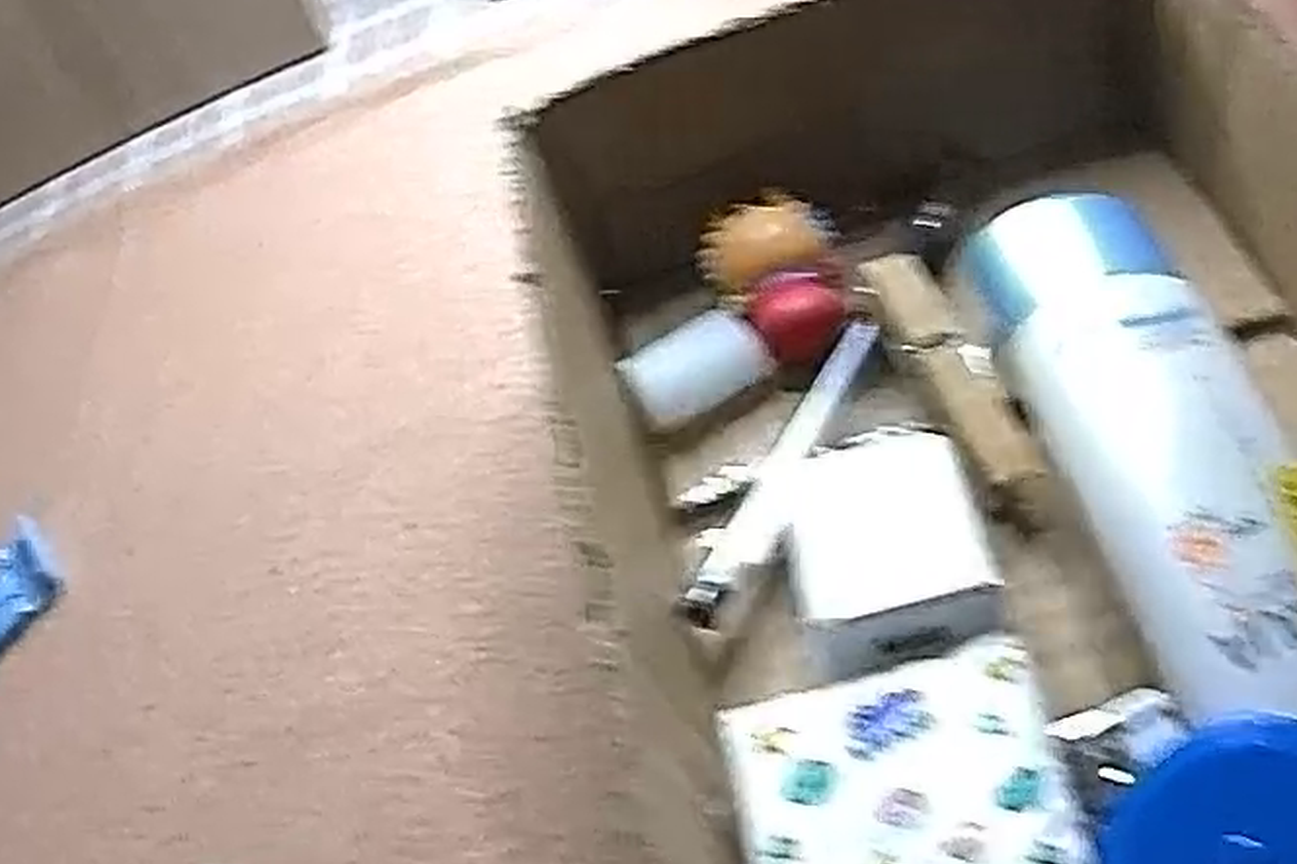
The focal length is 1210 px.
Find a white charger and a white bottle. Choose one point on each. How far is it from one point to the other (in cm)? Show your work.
White charger: at (898, 572), depth: about 20.6 cm
White bottle: at (1126, 379), depth: about 21.0 cm
Offset in the image plane: about 6.1 cm
Depth offset = 21.0 - 20.6 = 0.4 cm
Straight-line distance = sqrt(offset in the image plane^2 + depth offset^2) = sqrt(6.1^2 + 0.4^2) = 6.1 cm
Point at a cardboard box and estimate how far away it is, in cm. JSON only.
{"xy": [1050, 61], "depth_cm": 27.2}
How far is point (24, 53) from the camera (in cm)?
45.4
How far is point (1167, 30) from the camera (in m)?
0.248
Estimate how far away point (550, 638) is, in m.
0.270
